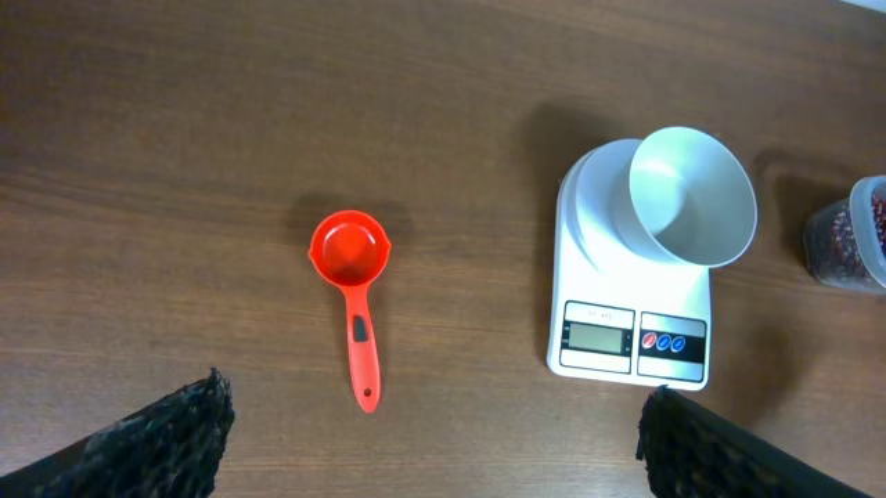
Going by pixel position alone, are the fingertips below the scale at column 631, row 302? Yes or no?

Yes.

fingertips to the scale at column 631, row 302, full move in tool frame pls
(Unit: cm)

Right: 16.5 centimeters, then down: 14.3 centimeters, then forward: 26.4 centimeters.

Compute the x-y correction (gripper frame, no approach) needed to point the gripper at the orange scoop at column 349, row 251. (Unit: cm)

Left: 7.6 centimeters, then down: 8.9 centimeters.

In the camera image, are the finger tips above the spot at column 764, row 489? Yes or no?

Yes.

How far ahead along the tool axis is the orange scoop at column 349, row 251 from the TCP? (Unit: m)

About 0.255 meters.

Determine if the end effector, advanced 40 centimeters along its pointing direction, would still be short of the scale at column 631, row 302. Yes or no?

No.

